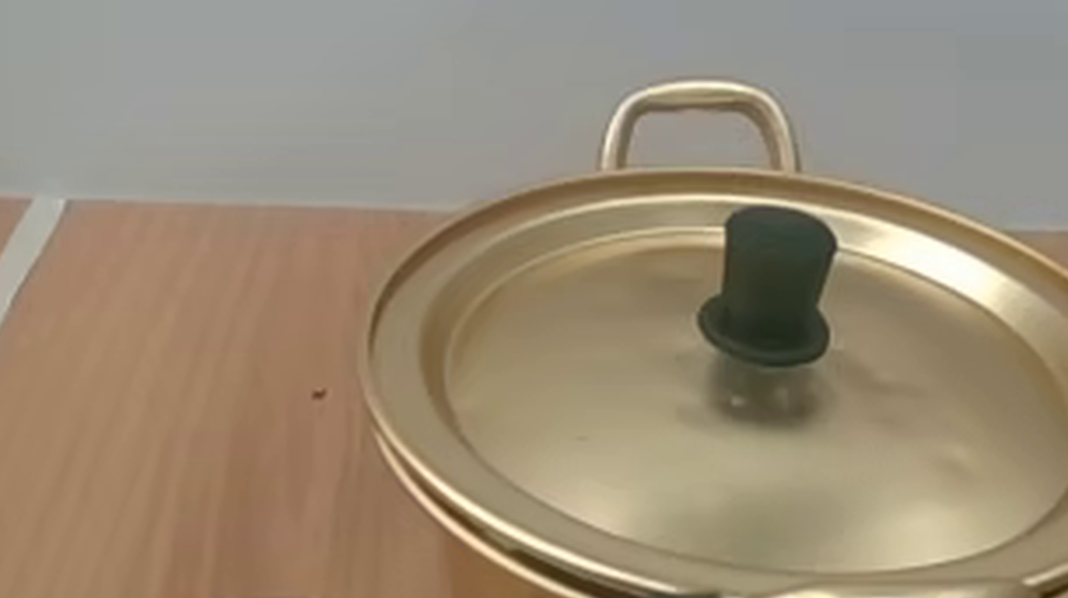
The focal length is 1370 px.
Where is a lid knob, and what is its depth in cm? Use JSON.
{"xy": [779, 253], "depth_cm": 27.2}
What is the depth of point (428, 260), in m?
0.311
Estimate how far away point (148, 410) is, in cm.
37.6
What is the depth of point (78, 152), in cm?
46.5
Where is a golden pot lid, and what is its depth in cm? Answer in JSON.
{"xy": [576, 368], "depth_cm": 27.7}
